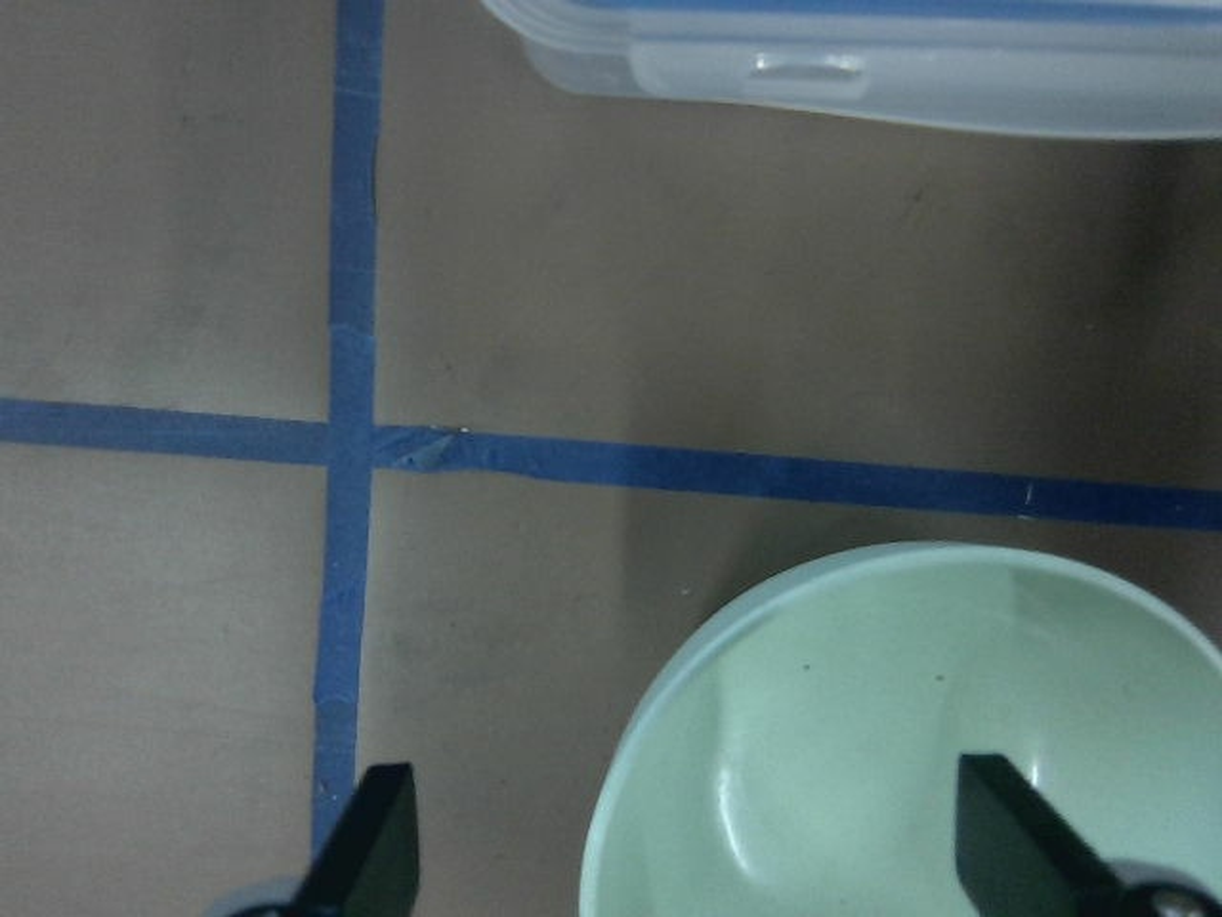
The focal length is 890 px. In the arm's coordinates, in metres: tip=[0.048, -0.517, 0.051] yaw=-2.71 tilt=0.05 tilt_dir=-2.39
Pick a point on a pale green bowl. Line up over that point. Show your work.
Pale green bowl: at (778, 784)
Spot straight below the gripper: (663, 709)
Gap right in the image ≈ 0.029 m
Gap up in the image ≈ -0.028 m
Image right, in the arm's axes = (cos(yaw), sin(yaw)) = (cos(-2.71), sin(-2.71)) = (-0.908, -0.418)
Image up, in the arm's axes = (-sin(yaw), cos(yaw)) = (0.418, -0.908)
Move = gap right * image right + gap up * image up = 0.029 * (-0.908, -0.418) + (-0.028) * (0.418, -0.908) = (-0.038, 0.013) m
Goal = tip + move = (0.048, -0.517) + (-0.038, 0.013) = (0.010, -0.504) m
Distance to move = sqrt((-0.038)^2 + 0.013^2) = 0.040 m
Lined up to begin with (within 0.02 m)? 0.040 >= 0.02, so no
